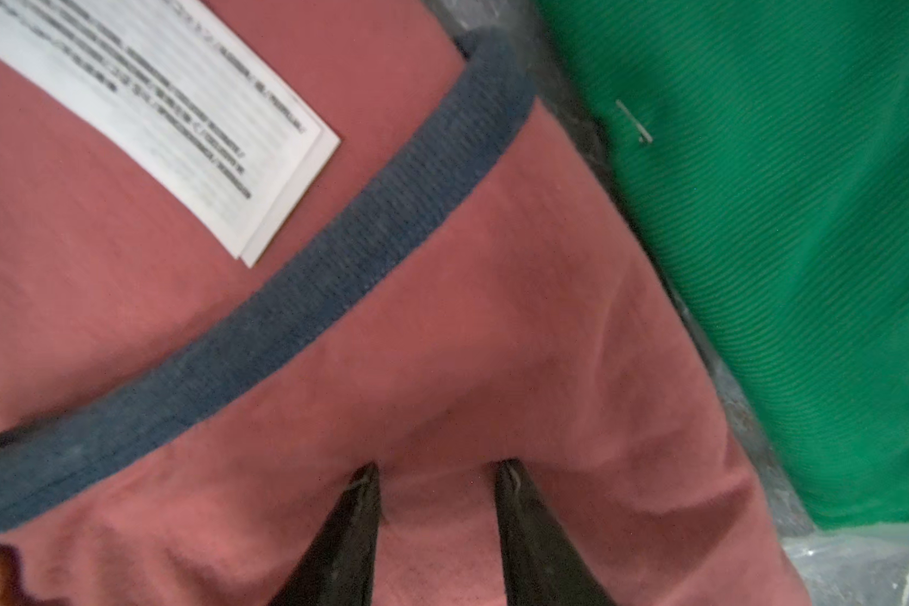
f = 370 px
(1) In this image, is the cloth at [787, 78] less than 20 centimetres from the tips of the fingers? Reply YES or NO.
Solution: YES
(2) gripper pushed 3 centimetres where it points... still short of the label? Reply YES or NO.
Solution: NO
(3) In the photo, does the label appear to the left of the hand? Reply YES or NO.
Solution: YES
(4) Report the label's offset above or below the gripper's aim line in the tool frame. Report lengths in centimetres. Use a full sentence.
Solution: To bring the jaws onto the label vertically in the wrist view, the gripper should travel 9.6 centimetres up.
